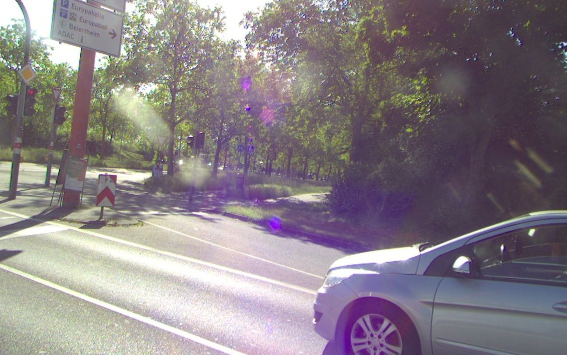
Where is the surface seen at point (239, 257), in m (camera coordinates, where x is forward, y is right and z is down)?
(9.33, -0.85, 1.47)

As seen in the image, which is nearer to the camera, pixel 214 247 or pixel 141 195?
pixel 214 247

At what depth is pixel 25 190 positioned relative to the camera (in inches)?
640

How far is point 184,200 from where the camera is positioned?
22281 millimetres

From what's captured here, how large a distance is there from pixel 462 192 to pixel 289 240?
5593 millimetres

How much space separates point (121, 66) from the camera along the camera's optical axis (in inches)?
1432

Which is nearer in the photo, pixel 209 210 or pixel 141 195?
pixel 209 210

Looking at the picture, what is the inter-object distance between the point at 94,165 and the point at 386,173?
38354mm

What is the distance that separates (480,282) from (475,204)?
1096 cm

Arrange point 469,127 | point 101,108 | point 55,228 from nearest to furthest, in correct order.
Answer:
point 55,228, point 469,127, point 101,108

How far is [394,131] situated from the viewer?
16.2 m

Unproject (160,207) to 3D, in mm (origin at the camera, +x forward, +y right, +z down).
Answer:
(17473, -4469, 1040)

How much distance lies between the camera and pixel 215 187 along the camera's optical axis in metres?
29.6

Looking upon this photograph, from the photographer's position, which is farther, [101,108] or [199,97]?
[101,108]

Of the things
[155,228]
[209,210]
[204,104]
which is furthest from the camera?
[204,104]

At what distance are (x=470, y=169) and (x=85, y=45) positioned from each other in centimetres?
1274

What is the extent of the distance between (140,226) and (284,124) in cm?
2336

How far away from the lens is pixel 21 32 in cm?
3864

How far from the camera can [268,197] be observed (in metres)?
26.9

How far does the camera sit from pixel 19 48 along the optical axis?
123ft

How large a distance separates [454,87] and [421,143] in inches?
218

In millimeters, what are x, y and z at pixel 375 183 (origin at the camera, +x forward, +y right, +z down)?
(17097, 3134, 207)

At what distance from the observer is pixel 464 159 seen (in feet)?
53.9
